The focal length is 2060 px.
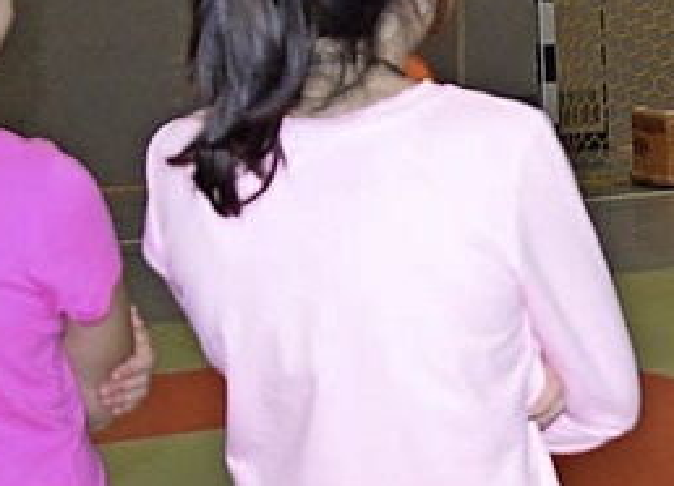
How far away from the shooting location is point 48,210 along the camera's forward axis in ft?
6.52

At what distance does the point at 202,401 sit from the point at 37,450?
5.41 metres

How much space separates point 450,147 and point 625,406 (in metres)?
0.32

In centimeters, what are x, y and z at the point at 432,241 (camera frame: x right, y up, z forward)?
(8, 0, 183)

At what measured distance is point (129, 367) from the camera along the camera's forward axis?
2.21 m

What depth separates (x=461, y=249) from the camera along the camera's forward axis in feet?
6.01

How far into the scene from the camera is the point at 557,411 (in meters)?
1.96

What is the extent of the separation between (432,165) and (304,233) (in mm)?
133

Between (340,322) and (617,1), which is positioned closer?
(340,322)

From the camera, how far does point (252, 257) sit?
1890 millimetres

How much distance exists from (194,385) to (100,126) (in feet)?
16.5

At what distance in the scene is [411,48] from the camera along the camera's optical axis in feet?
6.47

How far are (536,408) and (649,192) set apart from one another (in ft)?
33.8

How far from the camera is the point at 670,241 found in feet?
33.8

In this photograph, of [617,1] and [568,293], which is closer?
[568,293]

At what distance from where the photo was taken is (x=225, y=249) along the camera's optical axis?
6.26 ft

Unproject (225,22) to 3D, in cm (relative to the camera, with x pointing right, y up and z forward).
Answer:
(-10, 20, 187)

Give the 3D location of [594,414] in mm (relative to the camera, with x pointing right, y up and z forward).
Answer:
(247, -164, 1964)

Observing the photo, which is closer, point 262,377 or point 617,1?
point 262,377

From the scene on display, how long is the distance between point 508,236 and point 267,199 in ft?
0.73

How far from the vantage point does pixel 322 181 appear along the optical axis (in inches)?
73.6
